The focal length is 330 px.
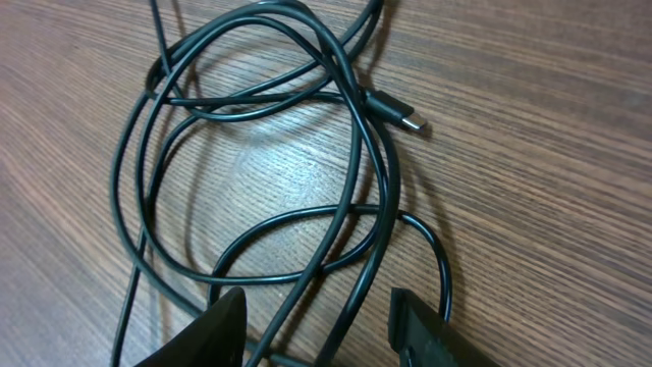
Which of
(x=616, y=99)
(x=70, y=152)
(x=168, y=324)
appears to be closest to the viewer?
(x=616, y=99)

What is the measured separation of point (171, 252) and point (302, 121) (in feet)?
0.27

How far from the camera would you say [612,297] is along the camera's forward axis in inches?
3.70

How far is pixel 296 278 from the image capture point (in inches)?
4.92

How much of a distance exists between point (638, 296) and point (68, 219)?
243mm

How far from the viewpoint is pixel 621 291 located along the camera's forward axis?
0.307 feet

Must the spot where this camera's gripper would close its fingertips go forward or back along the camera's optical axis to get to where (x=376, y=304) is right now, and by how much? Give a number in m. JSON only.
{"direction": "forward", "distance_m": 0.021}

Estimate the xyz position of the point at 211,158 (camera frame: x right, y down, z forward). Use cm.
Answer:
(-5.2, -1.1, 15.4)

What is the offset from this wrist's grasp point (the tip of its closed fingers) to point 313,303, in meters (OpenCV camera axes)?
(-0.003, 0.010, 0.028)

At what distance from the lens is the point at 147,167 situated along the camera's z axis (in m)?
0.17

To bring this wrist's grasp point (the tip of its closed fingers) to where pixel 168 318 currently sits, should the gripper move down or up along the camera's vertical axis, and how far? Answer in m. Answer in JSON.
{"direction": "down", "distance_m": 0.024}

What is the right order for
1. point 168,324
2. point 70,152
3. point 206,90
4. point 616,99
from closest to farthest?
point 616,99, point 168,324, point 206,90, point 70,152

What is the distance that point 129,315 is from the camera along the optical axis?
14.9 cm

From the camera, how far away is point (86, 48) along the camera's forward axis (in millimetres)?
209

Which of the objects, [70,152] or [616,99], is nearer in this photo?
[616,99]

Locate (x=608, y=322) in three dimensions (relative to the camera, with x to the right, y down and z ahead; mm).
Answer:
(81, 40, 93)

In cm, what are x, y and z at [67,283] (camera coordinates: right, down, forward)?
(-13.0, 5.2, 16.7)

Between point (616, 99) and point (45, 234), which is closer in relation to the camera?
point (616, 99)

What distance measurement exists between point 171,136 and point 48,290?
0.10 meters

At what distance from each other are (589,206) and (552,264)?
0.070 feet

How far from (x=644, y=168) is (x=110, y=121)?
9.22 inches

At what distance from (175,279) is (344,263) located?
0.08 meters

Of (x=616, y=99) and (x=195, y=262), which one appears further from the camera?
(x=195, y=262)

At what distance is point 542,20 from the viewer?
118 mm

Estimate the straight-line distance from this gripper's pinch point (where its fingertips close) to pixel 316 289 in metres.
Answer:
0.03

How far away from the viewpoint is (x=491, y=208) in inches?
4.33

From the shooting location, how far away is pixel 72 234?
0.17 metres
